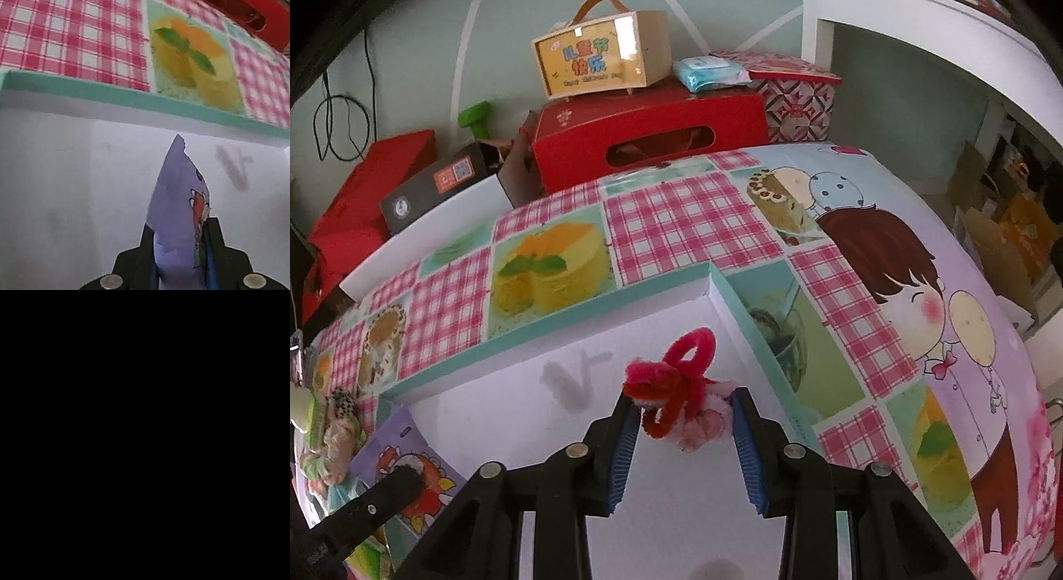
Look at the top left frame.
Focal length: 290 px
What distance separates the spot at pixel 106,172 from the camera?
0.160 metres
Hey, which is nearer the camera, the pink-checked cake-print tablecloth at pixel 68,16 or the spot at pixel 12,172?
the spot at pixel 12,172
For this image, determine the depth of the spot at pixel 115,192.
0.158 metres
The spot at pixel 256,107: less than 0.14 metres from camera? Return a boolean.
false
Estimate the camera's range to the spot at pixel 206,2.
0.397 metres
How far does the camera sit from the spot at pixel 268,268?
0.201 metres
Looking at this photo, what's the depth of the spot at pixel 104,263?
0.137 metres
